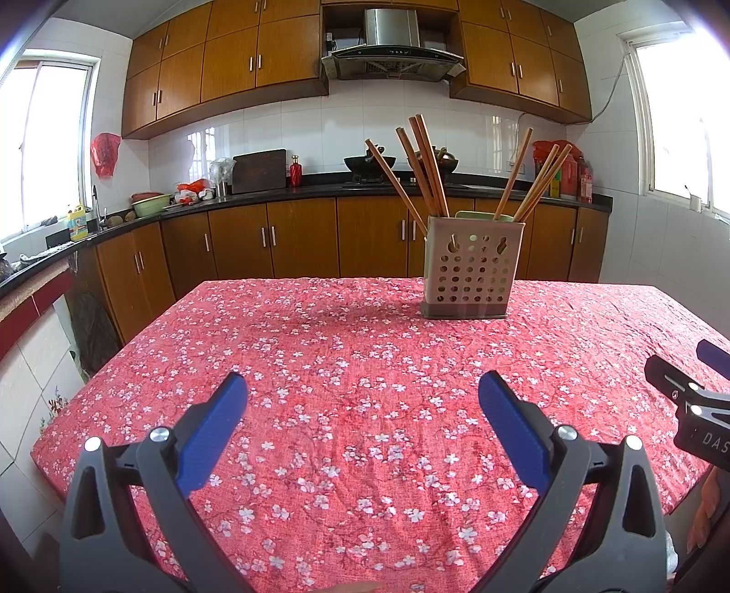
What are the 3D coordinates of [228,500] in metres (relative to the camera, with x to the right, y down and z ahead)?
(-0.096, 0.143, 0.143)

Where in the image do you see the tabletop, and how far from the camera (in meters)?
(319, 365), 0.297 meters

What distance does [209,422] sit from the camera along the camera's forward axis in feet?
0.24

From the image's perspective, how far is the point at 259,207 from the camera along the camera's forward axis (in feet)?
4.57

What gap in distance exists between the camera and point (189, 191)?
170.3cm

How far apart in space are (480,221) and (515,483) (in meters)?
0.29

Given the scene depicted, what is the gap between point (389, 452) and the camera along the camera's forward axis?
0.19 meters

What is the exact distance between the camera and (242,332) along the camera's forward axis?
0.36 metres

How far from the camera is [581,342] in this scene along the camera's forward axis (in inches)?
12.00

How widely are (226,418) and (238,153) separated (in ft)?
7.25

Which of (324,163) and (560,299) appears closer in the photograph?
(560,299)

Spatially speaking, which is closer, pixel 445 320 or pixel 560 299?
pixel 445 320

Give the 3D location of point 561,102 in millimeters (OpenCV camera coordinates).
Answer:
(1415, -1400, 1258)

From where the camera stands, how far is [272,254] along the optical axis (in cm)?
150.4

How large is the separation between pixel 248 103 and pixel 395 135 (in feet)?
3.56

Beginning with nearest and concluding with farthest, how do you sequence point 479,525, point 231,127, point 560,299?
point 479,525 → point 560,299 → point 231,127

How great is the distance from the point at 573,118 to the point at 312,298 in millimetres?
2404

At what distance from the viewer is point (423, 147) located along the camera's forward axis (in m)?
0.26
